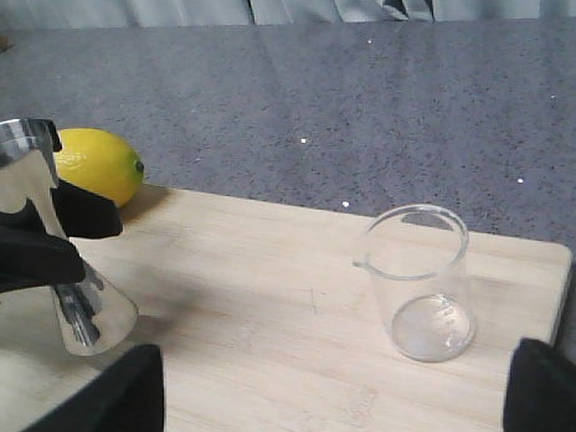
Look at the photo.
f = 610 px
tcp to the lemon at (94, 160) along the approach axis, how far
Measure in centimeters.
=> 29.9
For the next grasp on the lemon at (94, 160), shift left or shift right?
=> left
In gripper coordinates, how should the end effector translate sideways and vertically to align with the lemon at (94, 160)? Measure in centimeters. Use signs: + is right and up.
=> (-16.2, -3.6)
